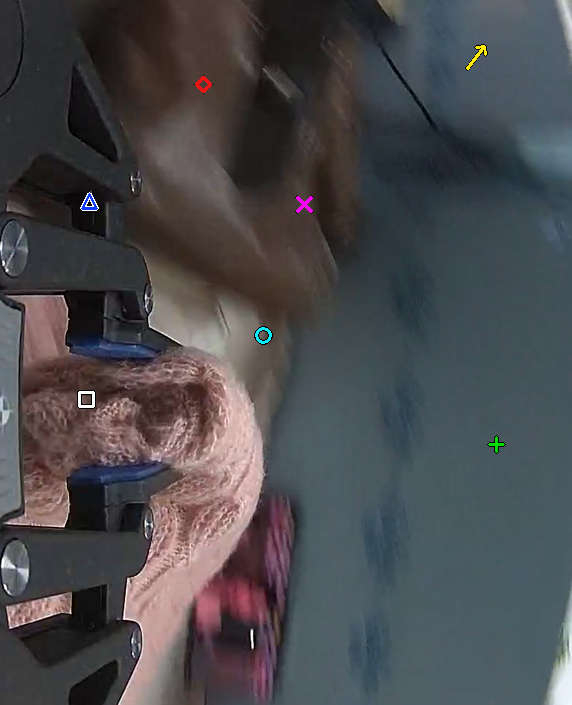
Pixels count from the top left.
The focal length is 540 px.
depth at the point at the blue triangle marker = 9 centimetres.
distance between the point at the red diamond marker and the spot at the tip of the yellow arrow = 37 centimetres.
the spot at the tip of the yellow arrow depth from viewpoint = 46 centimetres.
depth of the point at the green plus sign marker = 34 centimetres.
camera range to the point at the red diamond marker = 24 centimetres.
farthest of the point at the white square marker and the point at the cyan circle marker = The point at the cyan circle marker.
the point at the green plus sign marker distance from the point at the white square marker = 30 centimetres.
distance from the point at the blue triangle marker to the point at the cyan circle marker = 33 centimetres.
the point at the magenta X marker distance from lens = 33 centimetres.
